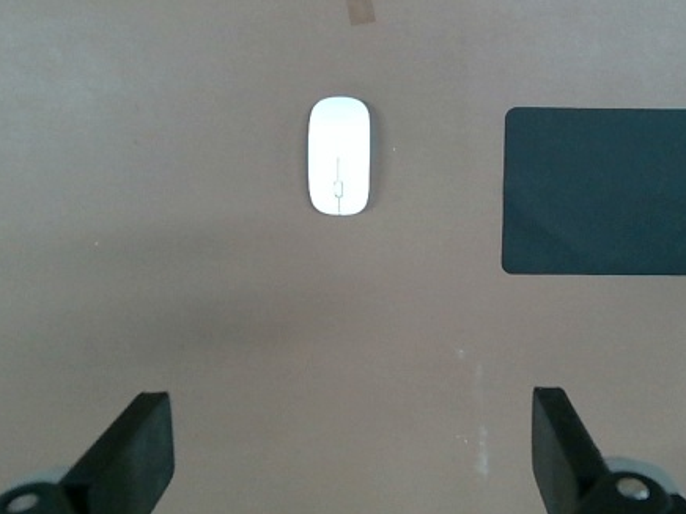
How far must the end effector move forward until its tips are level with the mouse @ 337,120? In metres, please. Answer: 0.423 metres.
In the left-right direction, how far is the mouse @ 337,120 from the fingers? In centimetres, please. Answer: Left by 4.4 centimetres.
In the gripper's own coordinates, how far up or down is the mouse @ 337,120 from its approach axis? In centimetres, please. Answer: Up by 7.3 centimetres.
